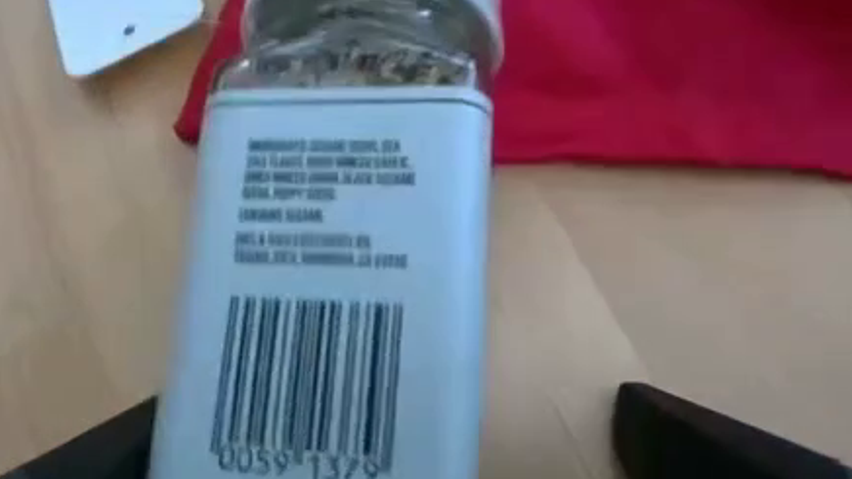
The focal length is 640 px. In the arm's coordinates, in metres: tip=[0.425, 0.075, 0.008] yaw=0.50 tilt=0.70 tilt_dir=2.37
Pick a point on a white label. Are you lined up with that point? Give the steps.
White label: pixel (313, 321)
Spot straight below the gripper: (415, 410)
Offset right in the picture ≈ -0.008 m
Offset up in the picture ≈ 0.007 m
Picture right, in the arm's axes = (cos(yaw), sin(yaw)) = (cos(0.50), sin(0.50)) = (0.878, 0.479)
Picture up, in the arm's axes = (-sin(yaw), cos(yaw)) = (-0.479, 0.878)
Move = offset right · picture right + offset up · picture up = -0.008 · (0.878, 0.479) + 0.007 · (-0.479, 0.878) = (-0.010, 0.002) m
Goal = tip + move = (0.425, 0.075) + (-0.010, 0.002) = (0.415, 0.077) m
Distance to move = √((-0.010)² + 0.002²) = 0.010 m
Lined up (within 0.02 m)? 0.010 < 0.02, so yes
